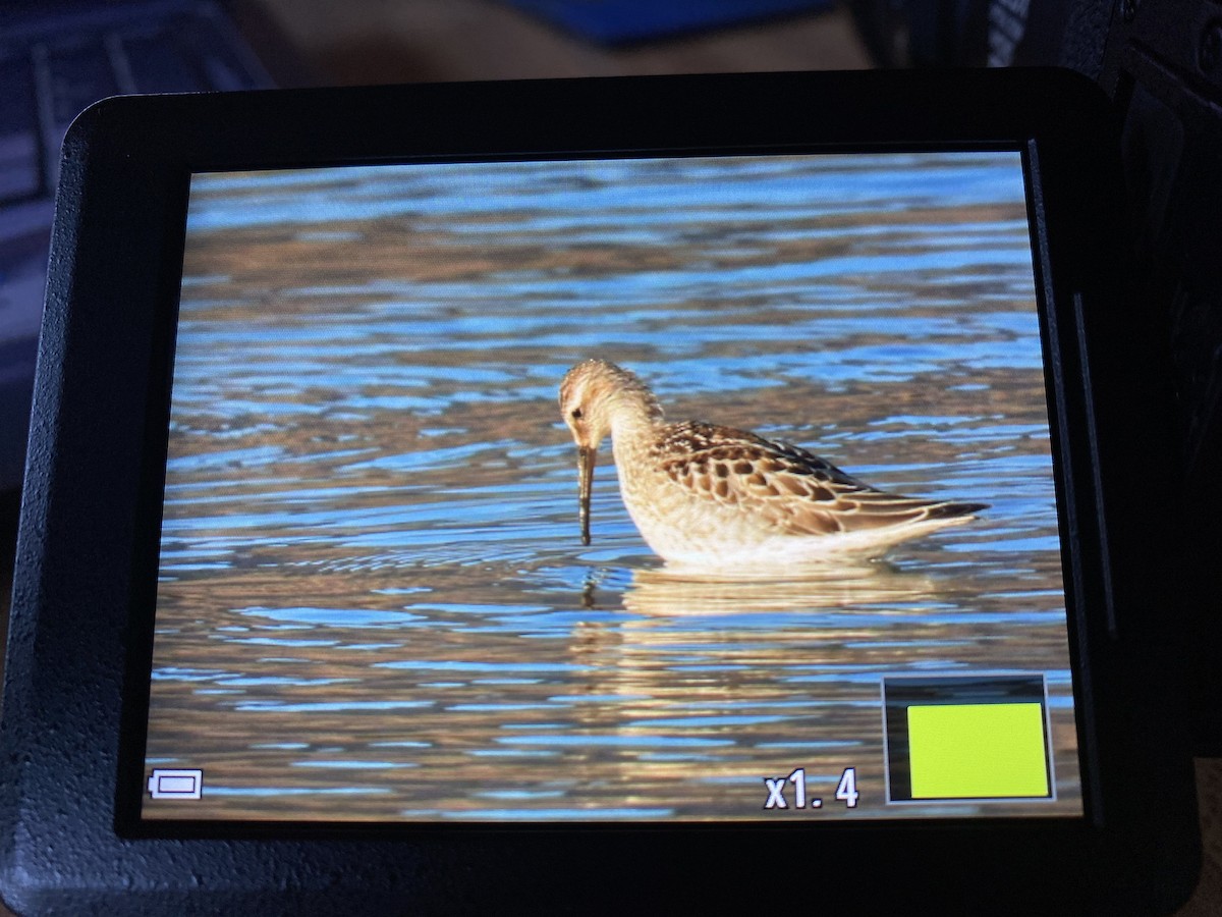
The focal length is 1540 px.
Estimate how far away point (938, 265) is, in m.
0.110
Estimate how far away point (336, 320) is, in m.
0.111
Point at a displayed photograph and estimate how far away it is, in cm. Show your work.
Position in the image: (611, 496)
Edge pixels: (164, 503), (1051, 489)
Size in the image = √((1051 − 164)² + (503 − 489)²) = 887 px
Real size ≈ 6.2 cm
Distance from the camera = focal length × real size ÷ size in the image = 1540 × 6.2 ÷ 887 = 10.8 cm
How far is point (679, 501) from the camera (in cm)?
10.8
